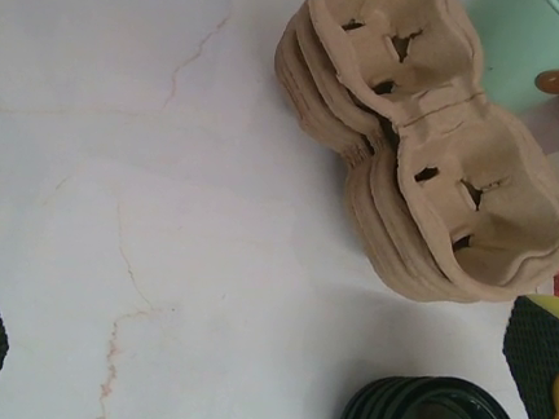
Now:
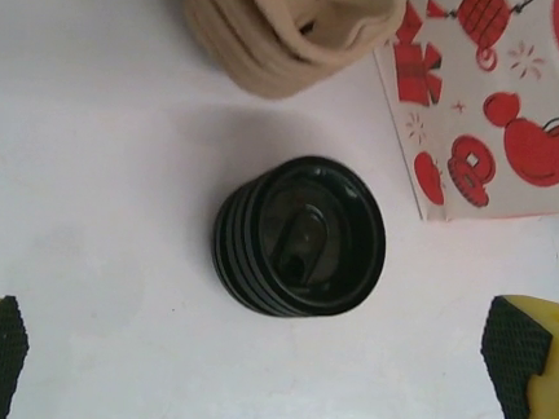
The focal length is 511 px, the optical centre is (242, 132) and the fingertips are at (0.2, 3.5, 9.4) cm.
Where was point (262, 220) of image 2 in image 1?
out of view
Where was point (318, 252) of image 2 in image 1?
out of view
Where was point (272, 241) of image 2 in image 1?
out of view
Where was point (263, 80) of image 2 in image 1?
[413, 289]
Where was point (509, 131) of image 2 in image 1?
out of view
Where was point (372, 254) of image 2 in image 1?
out of view
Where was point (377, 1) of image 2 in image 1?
[542, 228]
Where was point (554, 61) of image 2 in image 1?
out of view
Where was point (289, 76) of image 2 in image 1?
[440, 294]
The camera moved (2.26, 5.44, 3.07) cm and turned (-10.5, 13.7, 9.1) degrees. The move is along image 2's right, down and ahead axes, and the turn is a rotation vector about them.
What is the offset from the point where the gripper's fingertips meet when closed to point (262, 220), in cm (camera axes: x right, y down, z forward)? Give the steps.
Same point in image 1: out of view, so can't triangulate
Depth by eye ≈ 28.4 cm
Right of the camera = (x - centre x) × depth / focal length = (262 - 242) × 28.4 / 511 = 1.1 cm
Down from the camera = (y - centre y) × depth / focal length = (220 - 132) × 28.4 / 511 = 4.9 cm
Offset = (right, down, depth) - fingertips = (1.1, 4.9, 28.4) - (0.2, 3.5, 9.4) = (0.9, 1.4, 19.0) cm
Is that point where the fingertips would close? no
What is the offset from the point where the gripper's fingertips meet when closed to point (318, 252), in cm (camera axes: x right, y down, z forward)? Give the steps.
Same point in image 1: out of view, so can't triangulate
Depth by eye ≈ 30.9 cm
Right of the camera = (x - centre x) × depth / focal length = (318 - 242) × 30.9 / 511 = 4.6 cm
Down from the camera = (y - centre y) × depth / focal length = (252 - 132) × 30.9 / 511 = 7.3 cm
Offset = (right, down, depth) - fingertips = (4.6, 7.3, 30.9) - (0.2, 3.5, 9.4) = (4.4, 3.8, 21.5) cm
Is that point where the fingertips would close? no
